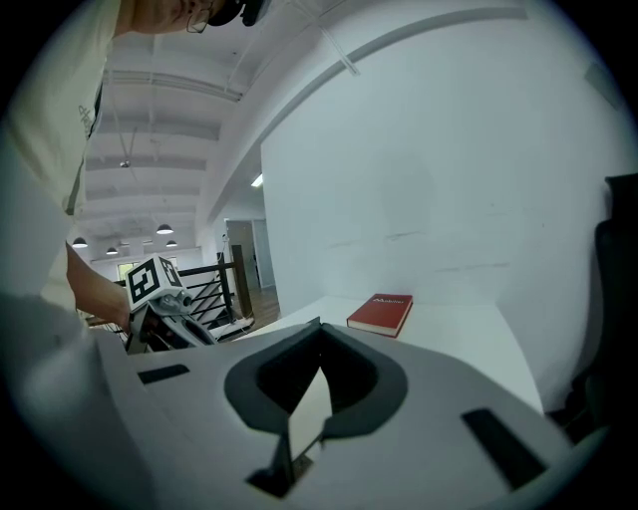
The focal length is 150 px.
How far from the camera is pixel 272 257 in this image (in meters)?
1.21

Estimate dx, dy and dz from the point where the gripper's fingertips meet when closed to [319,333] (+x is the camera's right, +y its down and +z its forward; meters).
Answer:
(0.006, 0.006, -0.005)

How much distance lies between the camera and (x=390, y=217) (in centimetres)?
57.7

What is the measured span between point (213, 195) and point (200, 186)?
2156 millimetres

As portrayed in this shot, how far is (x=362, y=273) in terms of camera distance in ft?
2.27

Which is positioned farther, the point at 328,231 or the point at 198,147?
the point at 198,147

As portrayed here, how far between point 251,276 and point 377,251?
469.2 cm

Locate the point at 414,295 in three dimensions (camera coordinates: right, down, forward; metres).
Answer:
(0.377, 0.176, 0.541)

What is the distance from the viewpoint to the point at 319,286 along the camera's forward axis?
2.902 feet

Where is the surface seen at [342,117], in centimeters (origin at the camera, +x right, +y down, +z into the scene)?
(11.6, -72.0, 64.3)

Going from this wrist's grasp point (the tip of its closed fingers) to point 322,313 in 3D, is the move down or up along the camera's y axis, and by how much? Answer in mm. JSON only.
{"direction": "down", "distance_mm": 214}

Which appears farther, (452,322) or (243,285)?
(243,285)

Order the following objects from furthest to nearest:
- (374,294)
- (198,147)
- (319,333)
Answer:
(198,147) → (374,294) → (319,333)

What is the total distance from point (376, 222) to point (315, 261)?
421mm

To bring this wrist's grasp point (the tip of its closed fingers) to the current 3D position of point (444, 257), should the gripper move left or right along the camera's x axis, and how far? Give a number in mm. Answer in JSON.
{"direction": "right", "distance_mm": 452}

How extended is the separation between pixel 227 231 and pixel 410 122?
15.553 ft

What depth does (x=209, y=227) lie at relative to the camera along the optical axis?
3769 mm

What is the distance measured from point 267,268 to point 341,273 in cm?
442.8

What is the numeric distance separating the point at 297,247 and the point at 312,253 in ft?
0.46

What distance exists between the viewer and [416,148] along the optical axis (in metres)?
0.46

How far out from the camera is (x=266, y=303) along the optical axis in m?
3.11

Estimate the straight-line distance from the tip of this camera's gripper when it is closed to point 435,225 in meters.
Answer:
0.57

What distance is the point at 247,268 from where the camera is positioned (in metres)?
4.46

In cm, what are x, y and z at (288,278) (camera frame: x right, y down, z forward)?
(-23.7, 19.6, 109.2)

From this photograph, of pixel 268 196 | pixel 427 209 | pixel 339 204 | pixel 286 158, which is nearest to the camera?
pixel 427 209

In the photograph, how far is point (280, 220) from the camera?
3.544 feet

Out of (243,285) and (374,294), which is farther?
(243,285)
